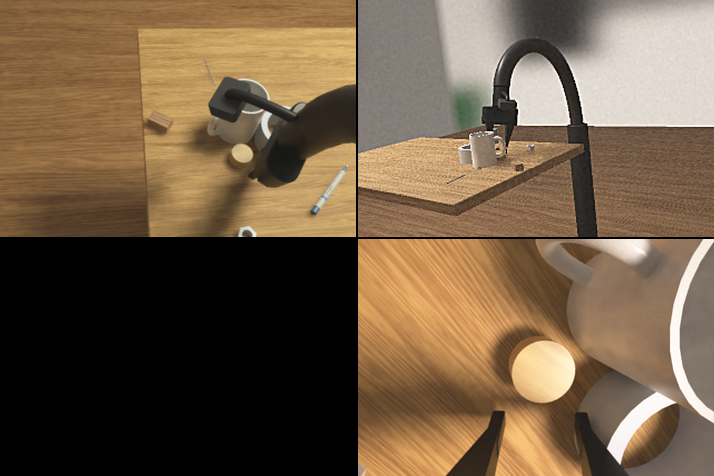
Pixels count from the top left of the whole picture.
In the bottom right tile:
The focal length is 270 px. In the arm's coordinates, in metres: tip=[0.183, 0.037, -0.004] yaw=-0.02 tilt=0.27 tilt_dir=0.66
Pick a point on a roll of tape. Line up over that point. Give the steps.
Roll of tape: pixel (687, 456)
Where the gripper would land: (535, 409)
Gap right in the image ≈ 0.110 m
Gap up in the image ≈ -0.036 m
Image right, in the arm's axes = (cos(yaw), sin(yaw)) = (cos(-0.02), sin(-0.02)) = (1.000, -0.020)
Image up, in the arm's axes = (-sin(yaw), cos(yaw)) = (0.020, 1.000)
Move = gap right × image right + gap up × image up = 0.110 × (1.000, -0.020) + (-0.036) × (0.020, 1.000) = (0.109, -0.038) m
Target = tip + move = (0.183, 0.037) + (0.109, -0.038) = (0.292, -0.001) m
Distance to move = √(0.109² + (-0.038)²) = 0.115 m
Lined up before moving (within 0.02 m)? 0.115 ≥ 0.02, so no
